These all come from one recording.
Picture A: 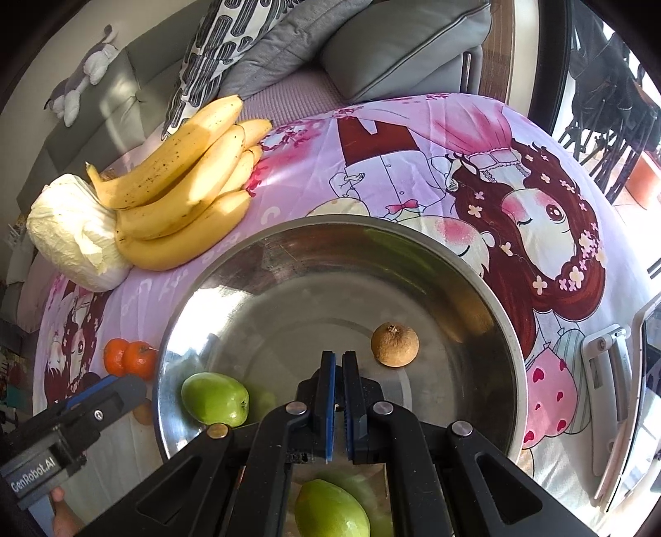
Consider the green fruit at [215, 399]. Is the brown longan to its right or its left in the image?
right
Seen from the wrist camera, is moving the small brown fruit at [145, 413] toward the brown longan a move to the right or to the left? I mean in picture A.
right
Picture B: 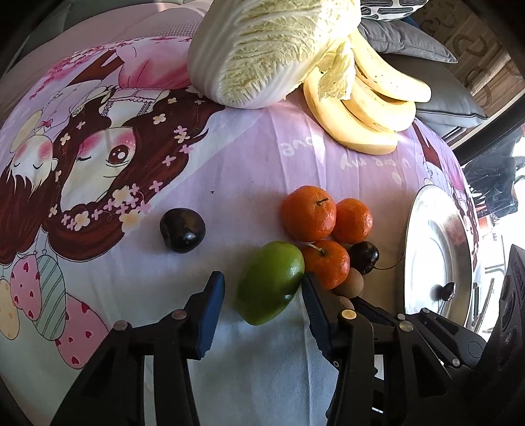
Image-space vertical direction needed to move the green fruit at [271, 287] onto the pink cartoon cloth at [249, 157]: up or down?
up
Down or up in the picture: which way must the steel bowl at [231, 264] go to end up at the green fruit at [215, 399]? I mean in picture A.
down
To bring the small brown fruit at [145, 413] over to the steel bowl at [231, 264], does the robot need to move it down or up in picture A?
up
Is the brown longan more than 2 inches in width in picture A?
No
